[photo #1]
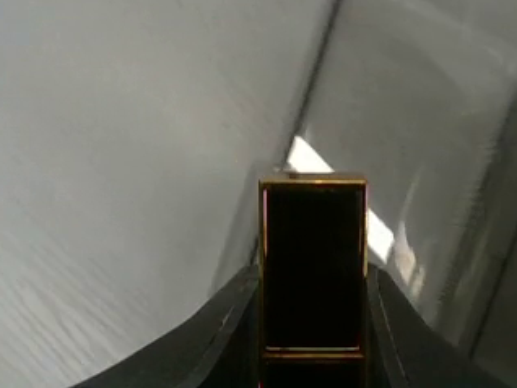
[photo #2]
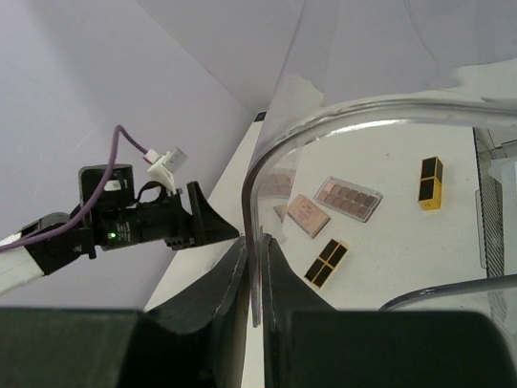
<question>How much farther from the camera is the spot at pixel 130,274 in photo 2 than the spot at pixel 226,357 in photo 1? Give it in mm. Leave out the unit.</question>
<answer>825</answer>
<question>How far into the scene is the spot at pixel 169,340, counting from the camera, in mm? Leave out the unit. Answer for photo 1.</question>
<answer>100</answer>
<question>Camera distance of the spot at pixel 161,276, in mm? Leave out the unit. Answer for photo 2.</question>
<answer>963</answer>
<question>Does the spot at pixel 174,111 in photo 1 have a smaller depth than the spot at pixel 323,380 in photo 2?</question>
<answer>no</answer>
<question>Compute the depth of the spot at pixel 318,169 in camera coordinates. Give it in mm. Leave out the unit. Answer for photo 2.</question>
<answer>734</answer>
